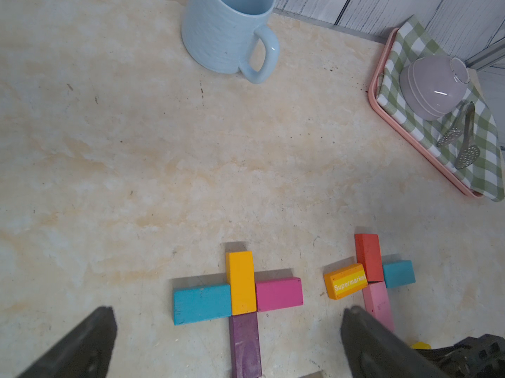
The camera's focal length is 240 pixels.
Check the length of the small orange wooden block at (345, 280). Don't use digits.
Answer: Six centimetres.
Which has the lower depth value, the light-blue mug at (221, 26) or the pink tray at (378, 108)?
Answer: The light-blue mug.
